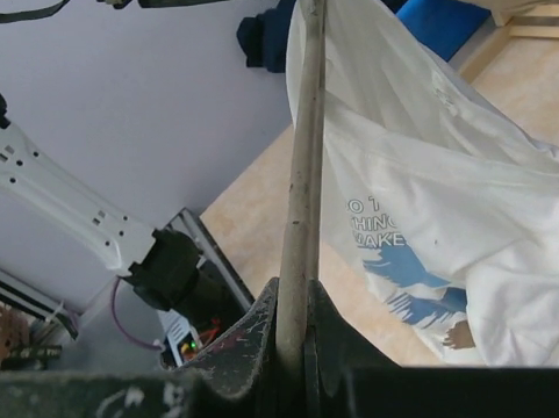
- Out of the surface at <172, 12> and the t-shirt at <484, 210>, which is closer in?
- the t-shirt at <484, 210>
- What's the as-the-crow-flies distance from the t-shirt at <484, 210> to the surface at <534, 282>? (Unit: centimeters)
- 5.4 centimeters
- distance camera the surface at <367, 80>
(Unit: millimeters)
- 247 millimeters
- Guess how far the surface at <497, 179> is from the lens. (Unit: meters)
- 0.256 meters
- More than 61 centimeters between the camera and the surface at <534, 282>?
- nope
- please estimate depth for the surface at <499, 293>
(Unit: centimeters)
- 27.0 centimeters
